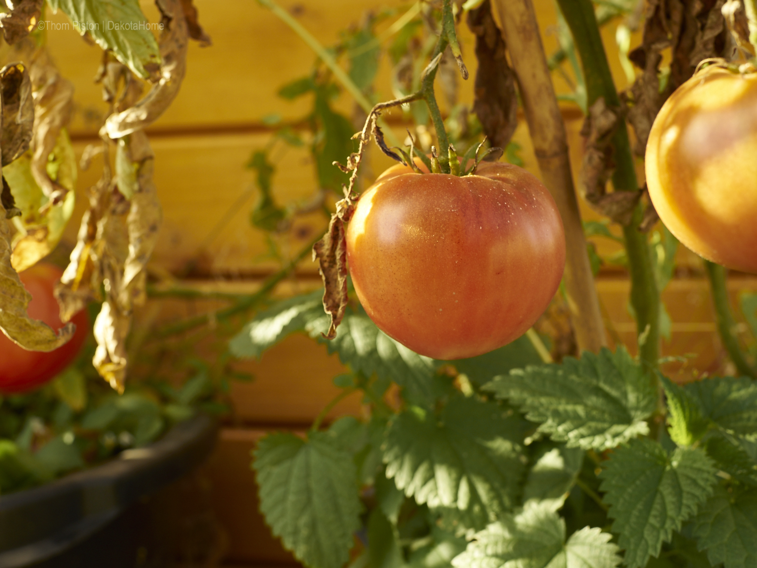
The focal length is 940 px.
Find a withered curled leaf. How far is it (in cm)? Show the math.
Position in the image: (140, 224)
Opposite edges: (129, 312), (146, 135)
Apparent span = √((146 - 129)² + (312 - 135)²) = 178 px
Real span ≈ 7.4 cm
Depth = focal length · real span / apparent span = 940 · 7.4 / 178 = 39.1 cm
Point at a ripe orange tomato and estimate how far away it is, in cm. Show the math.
Position in the image: (455, 257)
Opposite edges: (348, 265), (565, 248)
Apparent span = √((565 - 348)² + (265 - 248)²) = 218 px
Real span ≈ 6.8 cm
Depth = focal length · real span / apparent span = 940 · 6.8 / 218 = 29.3 cm
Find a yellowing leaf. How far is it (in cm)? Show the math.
Position in the image: (38, 206)
Opposite edges: (24, 269), (60, 130)
Apparent span = √((60 - 24)² + (269 - 130)²) = 144 px
Real span ≈ 6.3 cm
Depth = focal length · real span / apparent span = 940 · 6.3 / 144 = 41.1 cm
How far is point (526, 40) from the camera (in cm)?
35.9
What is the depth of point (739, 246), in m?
0.283
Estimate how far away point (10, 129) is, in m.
0.338
